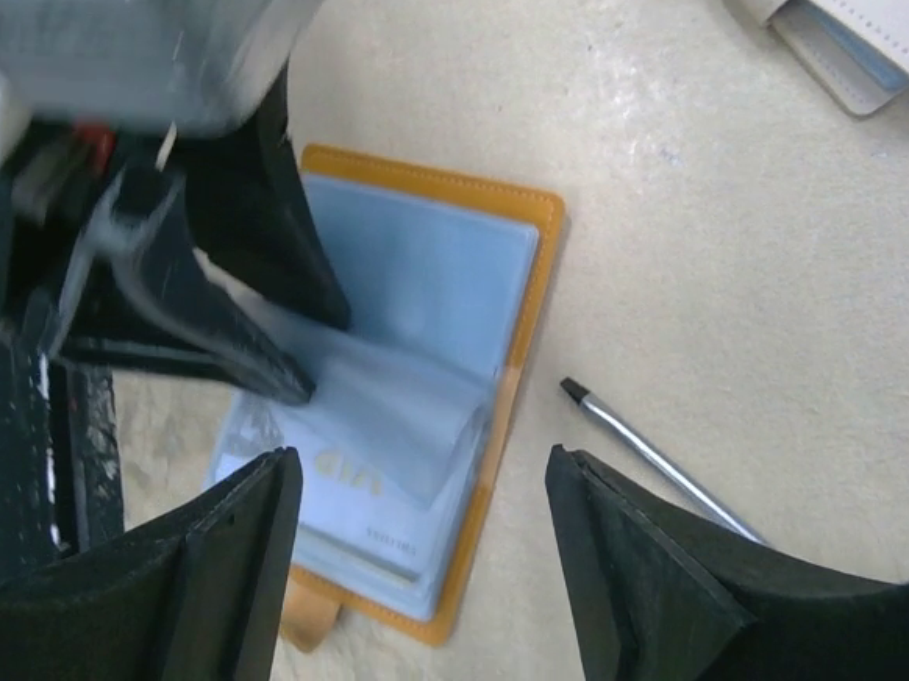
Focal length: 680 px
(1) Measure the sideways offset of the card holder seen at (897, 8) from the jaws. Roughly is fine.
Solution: Right 125 millimeters.
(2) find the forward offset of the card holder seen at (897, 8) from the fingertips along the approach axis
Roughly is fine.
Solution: 98 millimeters.
